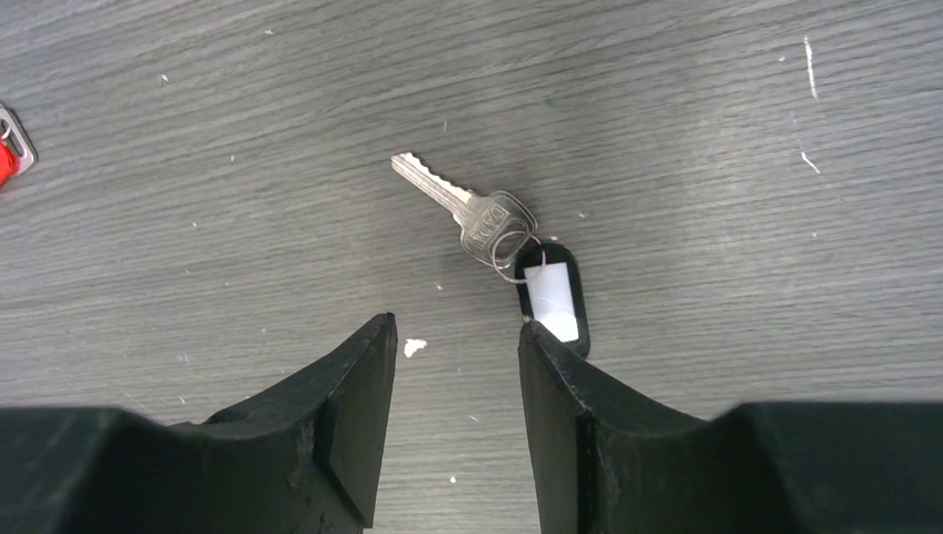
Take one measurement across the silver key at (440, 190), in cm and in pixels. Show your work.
True span ≈ 5.3 cm
Edges: (392, 157), (521, 246)
Apparent span = sqrt((521 - 392)^2 + (246 - 157)^2) = 157 px
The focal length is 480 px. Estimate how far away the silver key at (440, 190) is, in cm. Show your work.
Distance from the camera = focal length * true span / apparent span = 480 * 5.3 / 157 = 16.2 cm
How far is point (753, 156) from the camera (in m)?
0.142
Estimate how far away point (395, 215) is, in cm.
16.9
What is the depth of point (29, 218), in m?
0.200
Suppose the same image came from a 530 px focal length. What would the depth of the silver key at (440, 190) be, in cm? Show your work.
Distance from the camera = focal length * true span / apparent span = 530 * 5.3 / 157 = 17.9 cm
